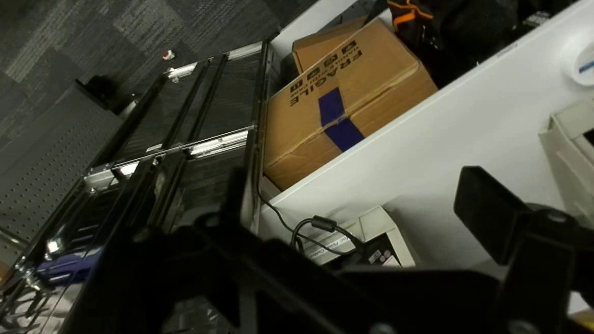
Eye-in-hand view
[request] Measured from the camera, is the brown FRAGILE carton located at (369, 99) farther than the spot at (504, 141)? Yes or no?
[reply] Yes.
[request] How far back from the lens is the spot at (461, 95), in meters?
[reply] About 0.556 m.
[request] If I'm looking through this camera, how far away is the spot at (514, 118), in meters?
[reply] About 0.577 m.
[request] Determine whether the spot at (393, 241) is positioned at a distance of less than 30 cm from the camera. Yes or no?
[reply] No.
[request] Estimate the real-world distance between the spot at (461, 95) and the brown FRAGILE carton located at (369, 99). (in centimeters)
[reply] About 17.8 cm.
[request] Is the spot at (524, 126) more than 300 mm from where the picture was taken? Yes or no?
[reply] Yes.
